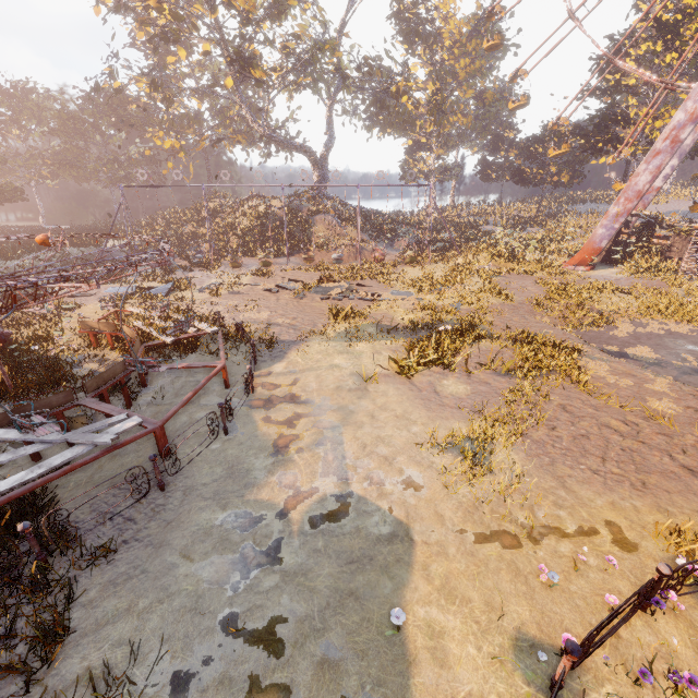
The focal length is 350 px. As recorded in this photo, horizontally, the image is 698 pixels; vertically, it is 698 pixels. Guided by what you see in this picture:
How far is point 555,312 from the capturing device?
57.3 ft

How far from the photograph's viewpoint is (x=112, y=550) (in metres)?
6.02

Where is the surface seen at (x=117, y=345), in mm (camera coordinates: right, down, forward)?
(-8794, -145, 13242)

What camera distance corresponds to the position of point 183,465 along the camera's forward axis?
26.1 ft

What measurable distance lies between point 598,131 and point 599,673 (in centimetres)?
4066

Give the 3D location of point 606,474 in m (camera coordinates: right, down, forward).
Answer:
(5.60, 2.74, 7.58)

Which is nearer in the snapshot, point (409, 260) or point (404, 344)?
point (404, 344)

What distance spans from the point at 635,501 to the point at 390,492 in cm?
481

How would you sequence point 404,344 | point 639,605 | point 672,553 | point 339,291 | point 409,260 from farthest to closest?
point 409,260 > point 339,291 > point 404,344 > point 672,553 > point 639,605

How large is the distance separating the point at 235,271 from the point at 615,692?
95.9ft

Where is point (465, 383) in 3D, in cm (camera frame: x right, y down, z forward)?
(367, 108, 1102)

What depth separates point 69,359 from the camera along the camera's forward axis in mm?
12508

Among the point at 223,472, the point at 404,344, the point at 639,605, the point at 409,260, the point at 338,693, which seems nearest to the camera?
the point at 338,693

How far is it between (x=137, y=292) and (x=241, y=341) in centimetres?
1174

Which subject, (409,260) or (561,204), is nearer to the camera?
(409,260)

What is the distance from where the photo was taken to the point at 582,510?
670 cm

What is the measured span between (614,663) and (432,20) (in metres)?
75.0

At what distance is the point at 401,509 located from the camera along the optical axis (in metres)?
6.82

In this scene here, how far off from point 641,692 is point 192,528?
6941 mm

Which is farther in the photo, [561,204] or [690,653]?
[561,204]

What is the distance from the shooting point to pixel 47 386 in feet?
33.9

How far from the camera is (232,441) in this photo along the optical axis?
8758mm

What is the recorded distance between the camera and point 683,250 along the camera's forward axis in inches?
968
